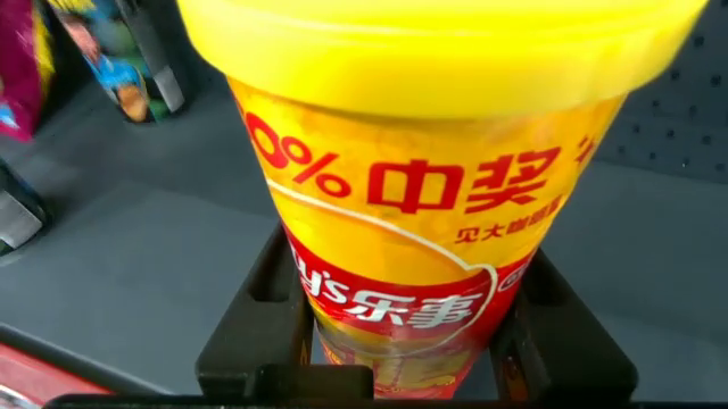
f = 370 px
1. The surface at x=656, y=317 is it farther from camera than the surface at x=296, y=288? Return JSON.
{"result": true}
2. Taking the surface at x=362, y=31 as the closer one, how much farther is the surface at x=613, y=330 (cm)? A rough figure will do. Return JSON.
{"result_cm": 20}
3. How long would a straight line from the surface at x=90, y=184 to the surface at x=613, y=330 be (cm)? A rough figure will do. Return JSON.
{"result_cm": 42}
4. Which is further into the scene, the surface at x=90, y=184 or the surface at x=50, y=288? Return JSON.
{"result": "surface at x=90, y=184"}
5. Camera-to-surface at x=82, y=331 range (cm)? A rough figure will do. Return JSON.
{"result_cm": 24}
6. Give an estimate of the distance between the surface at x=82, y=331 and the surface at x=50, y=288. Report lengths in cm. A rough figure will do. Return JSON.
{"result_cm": 5}
